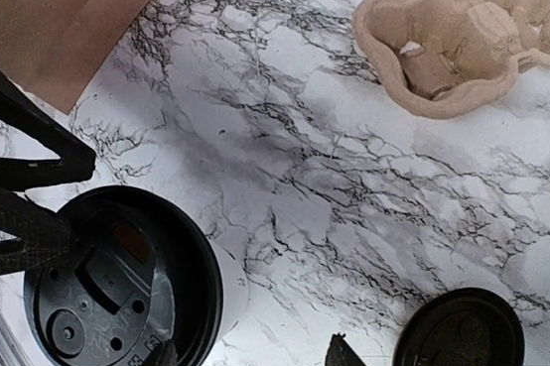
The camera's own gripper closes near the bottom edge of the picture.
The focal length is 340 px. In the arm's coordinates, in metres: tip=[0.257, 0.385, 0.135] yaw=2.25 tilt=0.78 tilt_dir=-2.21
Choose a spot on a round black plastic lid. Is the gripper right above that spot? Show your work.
Round black plastic lid: pixel (459, 356)
Where the gripper would land: (294, 319)
Offset right in the picture ≈ 0.108 m
Offset up in the picture ≈ -0.033 m
Picture right, in the arm's axes = (cos(yaw), sin(yaw)) = (cos(2.25), sin(2.25)) = (-0.628, 0.778)
Picture up, in the arm's axes = (-sin(yaw), cos(yaw)) = (-0.778, -0.628)
Move = offset right × picture right + offset up × picture up = 0.108 × (-0.628, 0.778) + (-0.033) × (-0.778, -0.628) = (-0.042, 0.105) m
Target = tip + move = (0.257, 0.385) + (-0.042, 0.105) = (0.215, 0.490) m
Length of the move = √((-0.042)² + 0.105²) = 0.113 m
Lined up (within 0.02 m)? 0.113 ≥ 0.02, so no
